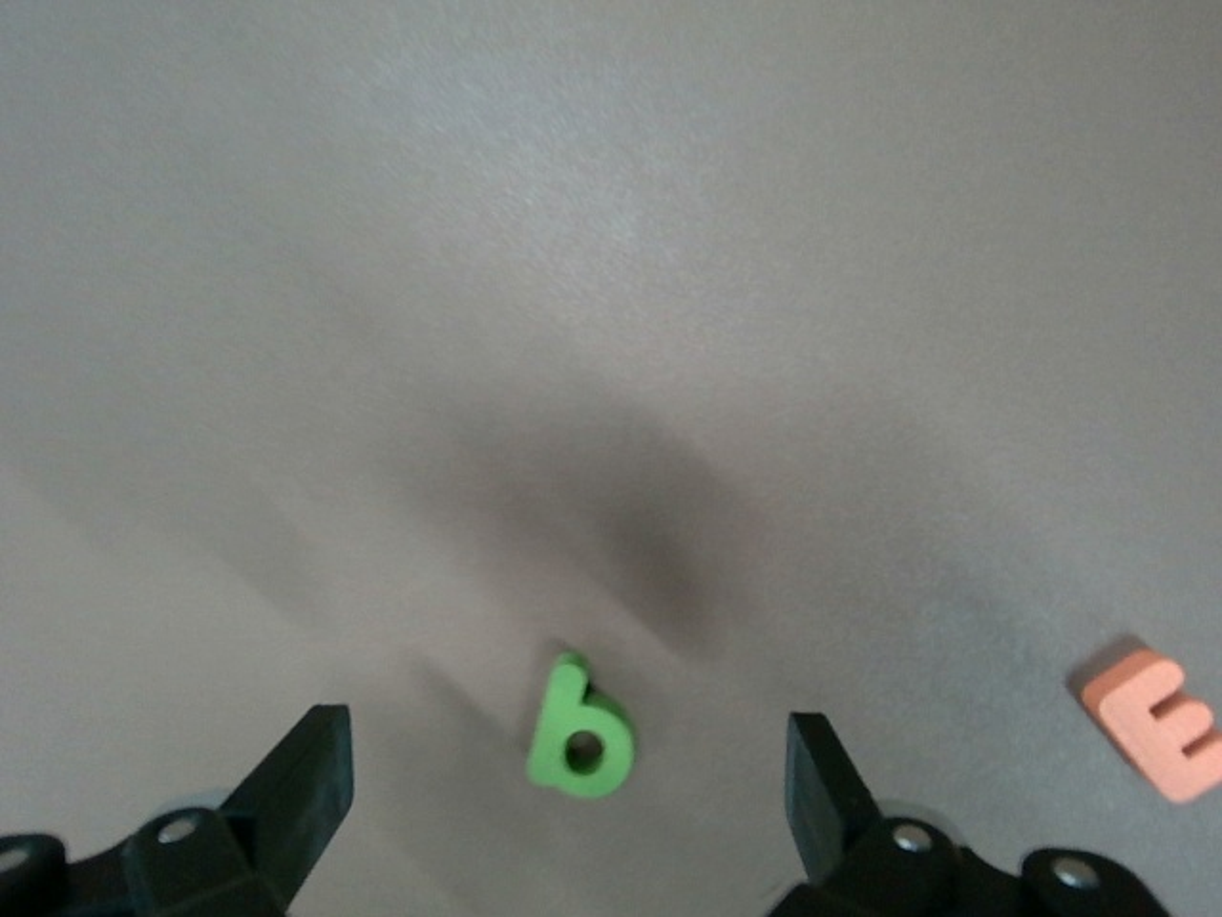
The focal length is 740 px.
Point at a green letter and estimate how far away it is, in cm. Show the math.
Pixel: (575, 711)
Edges: (539, 715), (633, 741)
Span in pixels = √((633 - 539)² + (741 - 715)²) = 98 px
True span ≈ 2.4 cm
Depth = focal length · true span / span in pixels = 740 · 2.4 / 98 = 18.1 cm
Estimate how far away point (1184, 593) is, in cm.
17.2
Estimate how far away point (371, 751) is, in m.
0.194
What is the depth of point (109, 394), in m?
0.188
